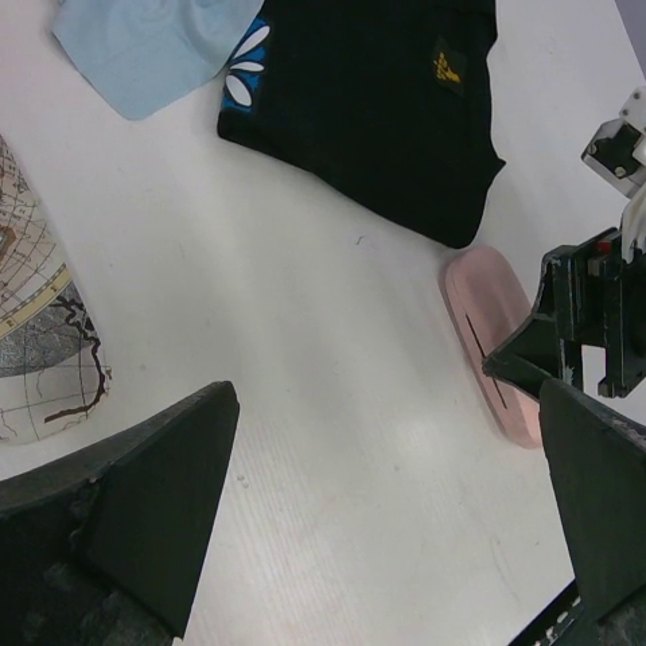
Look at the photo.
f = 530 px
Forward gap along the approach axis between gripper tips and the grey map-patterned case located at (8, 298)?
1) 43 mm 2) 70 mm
2) 70 mm

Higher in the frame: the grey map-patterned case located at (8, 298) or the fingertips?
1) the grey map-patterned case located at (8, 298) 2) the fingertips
1) the grey map-patterned case located at (8, 298)

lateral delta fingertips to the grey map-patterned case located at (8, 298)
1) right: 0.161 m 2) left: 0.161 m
2) left: 0.161 m

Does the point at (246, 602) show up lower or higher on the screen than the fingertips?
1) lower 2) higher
1) lower

